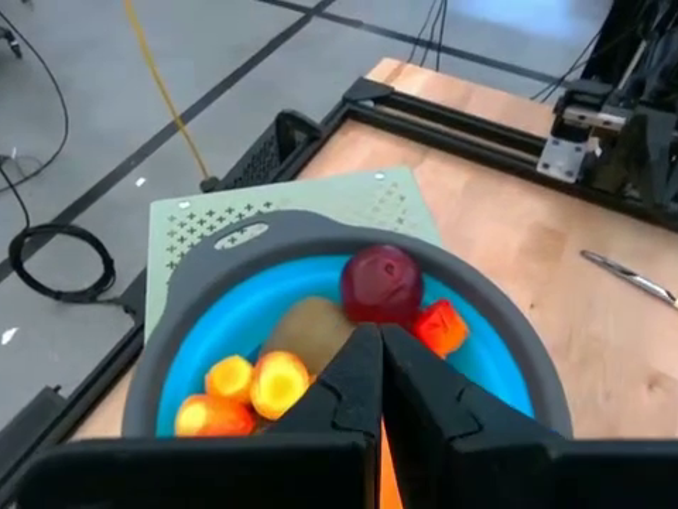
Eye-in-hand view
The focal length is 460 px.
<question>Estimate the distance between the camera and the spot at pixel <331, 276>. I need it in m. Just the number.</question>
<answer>0.28</answer>
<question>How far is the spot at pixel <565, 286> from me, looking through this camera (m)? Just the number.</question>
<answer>0.53</answer>
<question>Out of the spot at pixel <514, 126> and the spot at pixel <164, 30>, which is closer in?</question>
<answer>spot at pixel <514, 126></answer>
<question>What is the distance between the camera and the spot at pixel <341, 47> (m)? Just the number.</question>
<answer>2.52</answer>
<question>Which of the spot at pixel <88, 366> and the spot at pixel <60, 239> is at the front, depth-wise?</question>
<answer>spot at pixel <88, 366></answer>
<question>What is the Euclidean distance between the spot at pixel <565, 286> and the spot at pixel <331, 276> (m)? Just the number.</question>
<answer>0.36</answer>
